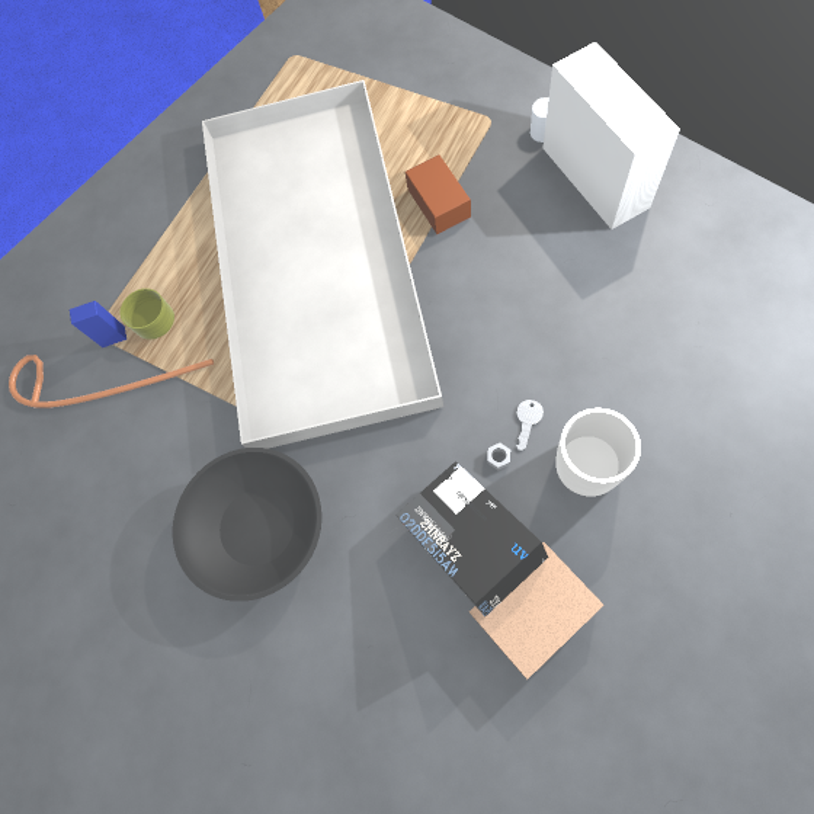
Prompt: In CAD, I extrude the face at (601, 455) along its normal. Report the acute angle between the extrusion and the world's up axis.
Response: About 0 degrees

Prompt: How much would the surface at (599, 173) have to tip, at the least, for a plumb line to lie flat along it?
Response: About 0 degrees

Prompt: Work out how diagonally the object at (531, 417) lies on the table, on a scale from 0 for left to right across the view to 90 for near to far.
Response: About 81 degrees

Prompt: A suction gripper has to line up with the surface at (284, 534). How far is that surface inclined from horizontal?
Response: About 2 degrees

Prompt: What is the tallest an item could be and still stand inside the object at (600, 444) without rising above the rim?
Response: About 0.057 m

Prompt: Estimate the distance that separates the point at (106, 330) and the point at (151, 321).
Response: About 0.042 m

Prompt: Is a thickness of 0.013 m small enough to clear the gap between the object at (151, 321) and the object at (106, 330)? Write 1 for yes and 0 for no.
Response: 0

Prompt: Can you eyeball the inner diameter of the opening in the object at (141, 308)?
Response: About 0.041 m

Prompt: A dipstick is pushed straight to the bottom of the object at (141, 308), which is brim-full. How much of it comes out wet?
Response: About 0.020 m

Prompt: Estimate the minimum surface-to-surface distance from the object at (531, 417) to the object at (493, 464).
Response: About 0.007 m

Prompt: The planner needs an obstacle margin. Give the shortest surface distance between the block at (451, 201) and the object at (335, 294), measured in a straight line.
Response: About 0.017 m

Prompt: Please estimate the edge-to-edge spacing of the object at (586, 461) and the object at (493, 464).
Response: About 0.038 m

